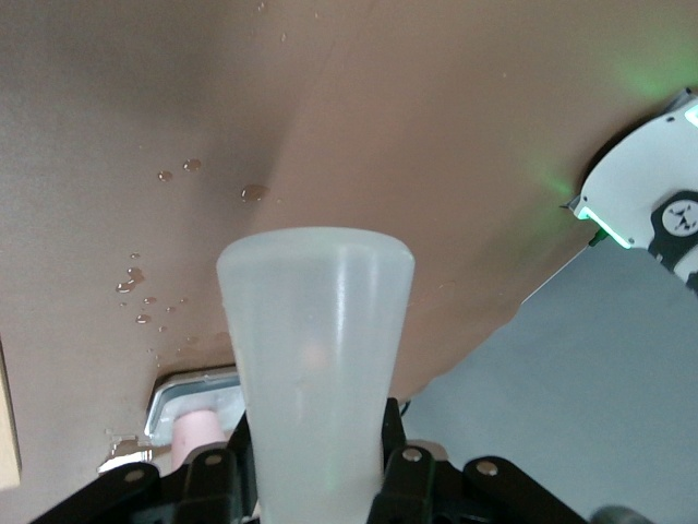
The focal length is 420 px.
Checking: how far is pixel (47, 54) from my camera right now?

22 cm

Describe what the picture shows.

A black gripper is around a translucent white cup above a brownish surface with scattered droplets, with a clear container holding something pink behind it and a white device with glowing lights at the right.

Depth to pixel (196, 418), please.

54 cm

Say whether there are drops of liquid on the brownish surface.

Yes, there are several drops of liquid on it.

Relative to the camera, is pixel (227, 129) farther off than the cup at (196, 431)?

no

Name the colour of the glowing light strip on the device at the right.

Green

